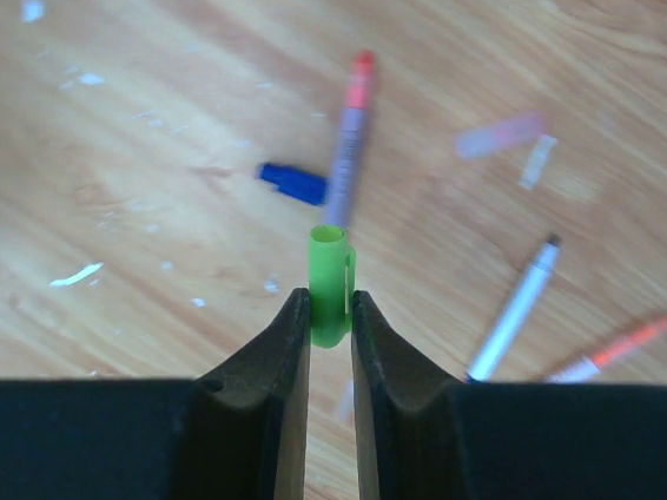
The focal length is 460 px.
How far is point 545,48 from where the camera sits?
0.649 feet

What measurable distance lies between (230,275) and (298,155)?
7.4 centimetres

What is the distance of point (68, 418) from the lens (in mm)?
33

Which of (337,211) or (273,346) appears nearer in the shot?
(273,346)

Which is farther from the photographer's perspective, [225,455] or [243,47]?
[243,47]

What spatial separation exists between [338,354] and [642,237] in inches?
6.37

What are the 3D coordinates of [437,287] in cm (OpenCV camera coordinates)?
(5.3, 1.9, 23.4)

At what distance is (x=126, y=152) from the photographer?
9.20 inches

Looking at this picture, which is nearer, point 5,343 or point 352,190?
point 352,190

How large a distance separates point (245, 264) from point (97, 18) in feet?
0.46

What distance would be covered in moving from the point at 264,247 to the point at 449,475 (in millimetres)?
207

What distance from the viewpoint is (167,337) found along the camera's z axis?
0.858 feet

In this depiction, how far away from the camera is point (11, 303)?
0.27 m

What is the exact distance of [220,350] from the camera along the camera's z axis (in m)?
0.26

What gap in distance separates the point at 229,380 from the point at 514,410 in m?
0.06

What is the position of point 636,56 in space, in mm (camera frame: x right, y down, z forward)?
(132, -84, 194)

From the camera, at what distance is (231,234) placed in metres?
0.24

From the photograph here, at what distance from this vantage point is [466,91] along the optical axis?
20.7 cm

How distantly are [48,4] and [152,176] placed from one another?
0.09 meters

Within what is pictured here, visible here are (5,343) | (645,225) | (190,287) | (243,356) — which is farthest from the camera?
(5,343)

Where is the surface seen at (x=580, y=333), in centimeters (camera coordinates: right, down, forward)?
(12.6, 4.2, 23.3)

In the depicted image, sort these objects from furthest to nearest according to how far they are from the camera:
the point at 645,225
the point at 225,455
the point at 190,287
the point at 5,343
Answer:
1. the point at 5,343
2. the point at 190,287
3. the point at 645,225
4. the point at 225,455

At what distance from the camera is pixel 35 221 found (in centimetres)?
25.1
